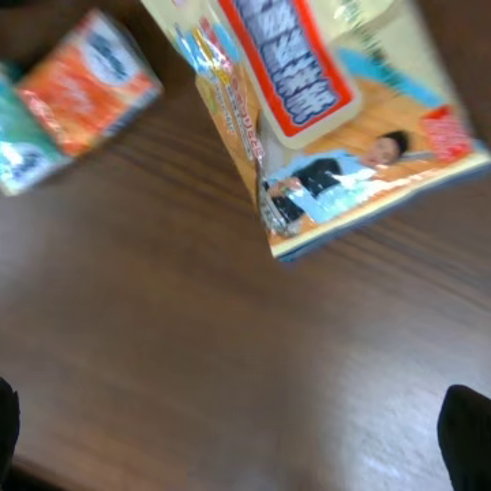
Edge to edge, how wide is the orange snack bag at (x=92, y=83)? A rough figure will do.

8 cm

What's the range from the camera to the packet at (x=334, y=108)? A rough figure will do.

That's 24 cm.

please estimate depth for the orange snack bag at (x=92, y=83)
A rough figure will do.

Approximately 27 cm.

